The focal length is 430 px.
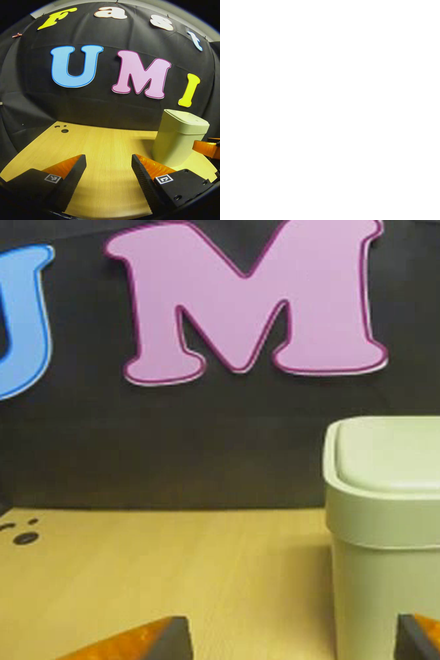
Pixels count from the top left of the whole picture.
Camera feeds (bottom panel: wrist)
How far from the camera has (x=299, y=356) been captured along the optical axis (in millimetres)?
573

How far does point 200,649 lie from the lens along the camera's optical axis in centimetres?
44.7

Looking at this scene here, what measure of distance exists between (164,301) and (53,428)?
1.088 feet

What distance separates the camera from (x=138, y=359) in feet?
2.004

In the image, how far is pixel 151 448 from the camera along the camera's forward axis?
71.7 centimetres

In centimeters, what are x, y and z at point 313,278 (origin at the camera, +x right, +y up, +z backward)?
(11.5, 24.4, -50.6)

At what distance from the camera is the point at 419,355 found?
54.3cm

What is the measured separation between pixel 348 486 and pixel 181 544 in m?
0.515

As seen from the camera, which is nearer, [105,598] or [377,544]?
[377,544]

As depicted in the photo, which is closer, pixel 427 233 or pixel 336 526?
pixel 336 526

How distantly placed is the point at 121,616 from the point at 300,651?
0.854 ft

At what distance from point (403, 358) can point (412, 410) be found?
102 mm

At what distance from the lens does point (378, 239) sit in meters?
0.462

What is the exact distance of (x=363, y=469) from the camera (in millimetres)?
264

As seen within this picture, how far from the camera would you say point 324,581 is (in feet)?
1.806

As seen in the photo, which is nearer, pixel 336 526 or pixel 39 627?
pixel 336 526

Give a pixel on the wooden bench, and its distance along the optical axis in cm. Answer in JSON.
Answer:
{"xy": [234, 606], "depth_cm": 52.7}

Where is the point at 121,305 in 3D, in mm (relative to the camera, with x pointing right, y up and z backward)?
(-149, 221, -570)
